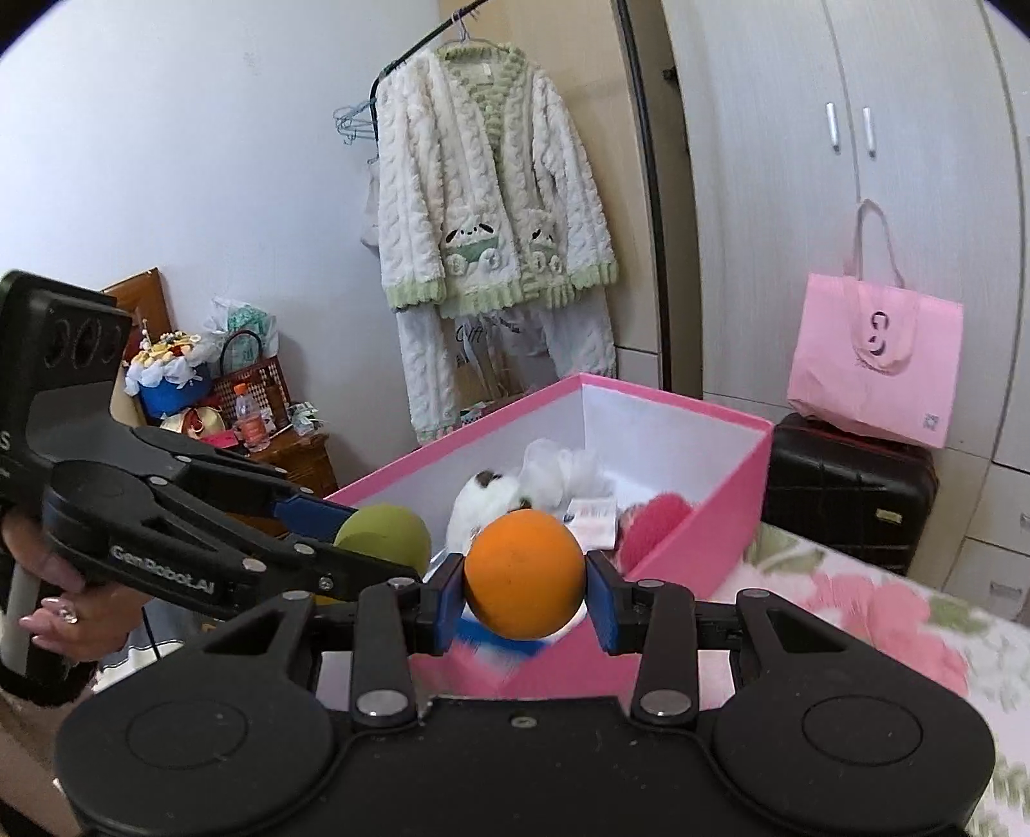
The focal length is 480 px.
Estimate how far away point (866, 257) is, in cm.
65.2
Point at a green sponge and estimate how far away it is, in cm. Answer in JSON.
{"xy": [385, 534], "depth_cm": 17.5}
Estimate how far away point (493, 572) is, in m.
0.129
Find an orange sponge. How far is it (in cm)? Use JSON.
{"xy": [524, 573], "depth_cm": 12.8}
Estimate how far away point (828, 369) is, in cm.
70.0
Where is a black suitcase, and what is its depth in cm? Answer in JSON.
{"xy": [850, 496], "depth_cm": 66.4}
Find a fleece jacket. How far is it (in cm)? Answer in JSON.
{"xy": [488, 193], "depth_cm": 89.3}
